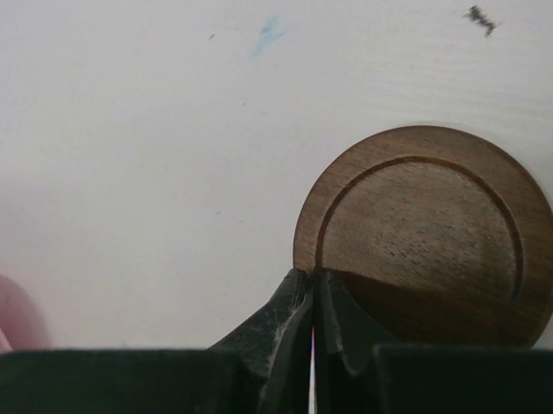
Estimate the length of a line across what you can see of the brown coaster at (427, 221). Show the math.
Actual size ≈ 8.4 cm
Opposite edges: (332, 163), (550, 312)
Apparent size = √((550 − 332)² + (312 − 163)²) = 264 px
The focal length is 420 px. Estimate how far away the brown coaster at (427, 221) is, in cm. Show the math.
Depth = focal length × actual size ÷ apparent size = 420 × 8.4 ÷ 264 = 13.4 cm
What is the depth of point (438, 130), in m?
0.135
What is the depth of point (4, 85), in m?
0.249
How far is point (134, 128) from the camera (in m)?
0.200
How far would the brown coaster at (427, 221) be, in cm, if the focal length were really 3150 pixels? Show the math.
Depth = focal length × actual size ÷ apparent size = 3150 × 8.4 ÷ 264 = 100.2 cm
